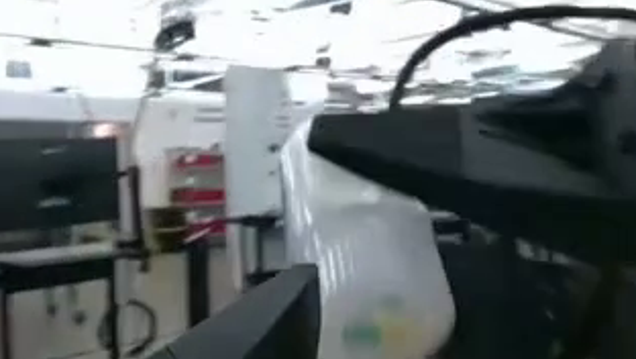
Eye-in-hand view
point (245, 19) rearward offset from point (192, 341): 190.1 inches
camera range to point (543, 117): 6.2 inches
point (412, 149) distance from lens: 5.9 inches
point (351, 117) camera depth: 6.4 inches
nearest to cam (point (449, 137)|point (11, 274)): point (449, 137)
point (449, 137) to point (351, 117) straight line: 1.0 inches
